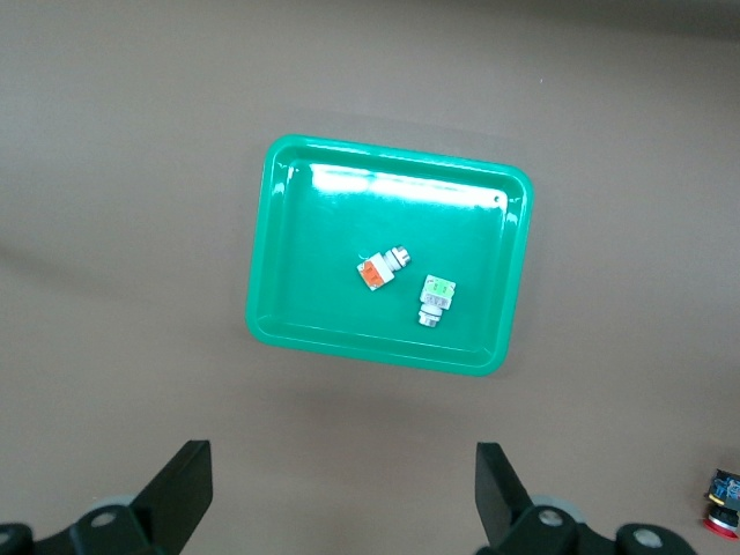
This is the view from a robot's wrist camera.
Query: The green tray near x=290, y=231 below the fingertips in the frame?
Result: no
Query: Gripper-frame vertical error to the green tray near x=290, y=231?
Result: up: 9 centimeters
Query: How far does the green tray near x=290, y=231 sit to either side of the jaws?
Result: left: 10 centimeters
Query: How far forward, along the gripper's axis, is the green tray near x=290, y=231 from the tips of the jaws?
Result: 43 centimeters
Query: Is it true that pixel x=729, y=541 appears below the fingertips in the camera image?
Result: yes
